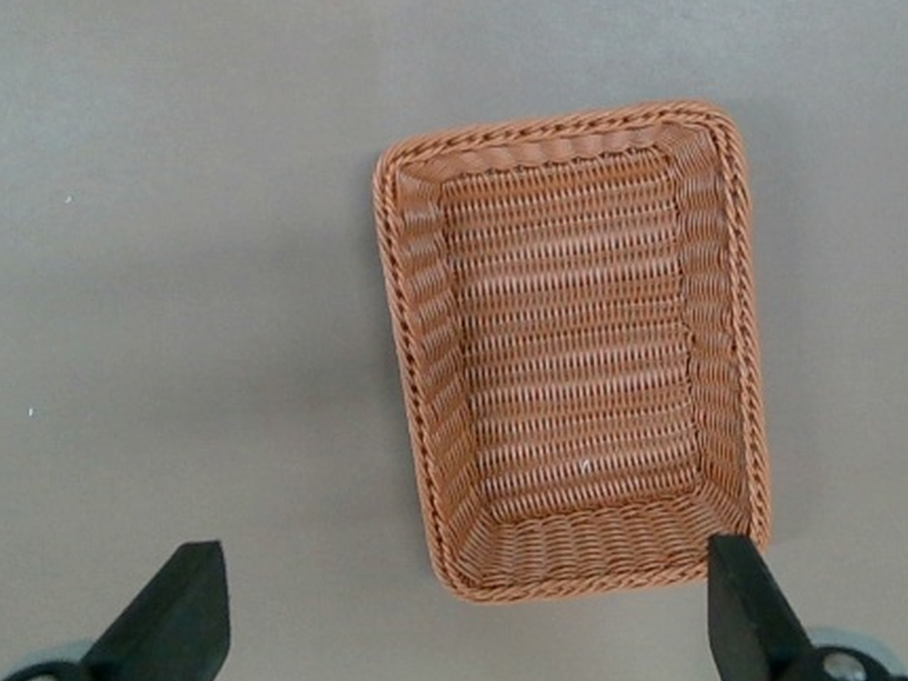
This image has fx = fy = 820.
What left-right shift would put the TCP in line with the basket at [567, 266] in centimeters? -> 4.7 centimetres right.
What forward distance along the gripper's axis separates the fingertips from the basket in centimeters? -> 43.8 centimetres.
